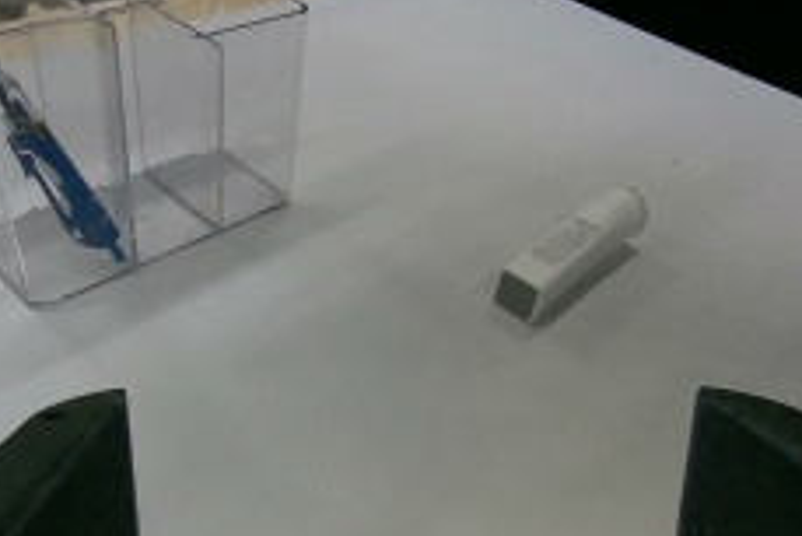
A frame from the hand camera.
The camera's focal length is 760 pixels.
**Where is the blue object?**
The blue object is inside the clear container on the left.

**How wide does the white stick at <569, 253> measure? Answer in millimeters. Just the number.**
25

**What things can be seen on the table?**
A clear divided container, a blue pen, and a white tube-like object

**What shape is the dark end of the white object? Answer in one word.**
Square

